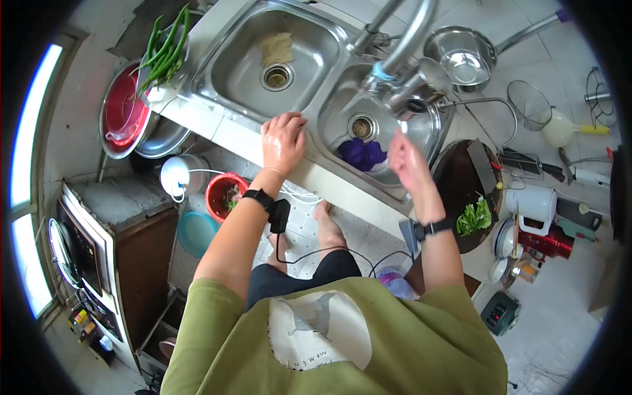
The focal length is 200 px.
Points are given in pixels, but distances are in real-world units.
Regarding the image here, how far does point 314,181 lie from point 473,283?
0.926 meters

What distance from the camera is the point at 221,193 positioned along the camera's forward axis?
106.4cm

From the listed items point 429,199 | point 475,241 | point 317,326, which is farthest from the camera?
point 475,241

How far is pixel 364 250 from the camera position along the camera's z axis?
1415 mm

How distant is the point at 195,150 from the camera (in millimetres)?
1046

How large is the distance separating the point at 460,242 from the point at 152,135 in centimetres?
129.1

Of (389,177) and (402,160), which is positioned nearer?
(402,160)

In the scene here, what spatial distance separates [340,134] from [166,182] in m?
0.927

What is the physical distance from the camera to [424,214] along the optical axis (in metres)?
0.366

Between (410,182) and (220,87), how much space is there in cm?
58.3

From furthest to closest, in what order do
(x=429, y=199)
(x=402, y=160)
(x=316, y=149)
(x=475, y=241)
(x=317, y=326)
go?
(x=475, y=241) → (x=316, y=149) → (x=402, y=160) → (x=429, y=199) → (x=317, y=326)

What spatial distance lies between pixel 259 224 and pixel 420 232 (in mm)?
304

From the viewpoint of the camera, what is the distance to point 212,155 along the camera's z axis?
3.841 ft

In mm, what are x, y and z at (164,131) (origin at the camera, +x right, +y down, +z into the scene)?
(-658, -281, 635)

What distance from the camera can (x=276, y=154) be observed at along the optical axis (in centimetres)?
40.8

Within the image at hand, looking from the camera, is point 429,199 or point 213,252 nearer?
point 213,252

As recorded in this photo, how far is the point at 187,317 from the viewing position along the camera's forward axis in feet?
0.580

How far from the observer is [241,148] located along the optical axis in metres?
0.434

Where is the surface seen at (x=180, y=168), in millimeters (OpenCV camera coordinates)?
(-706, -148, 839)

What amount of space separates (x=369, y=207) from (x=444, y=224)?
0.250 metres

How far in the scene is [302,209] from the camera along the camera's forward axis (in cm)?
130.4

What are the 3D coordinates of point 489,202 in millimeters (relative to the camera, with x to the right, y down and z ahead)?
(581, 17, 509)

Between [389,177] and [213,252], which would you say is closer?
[213,252]
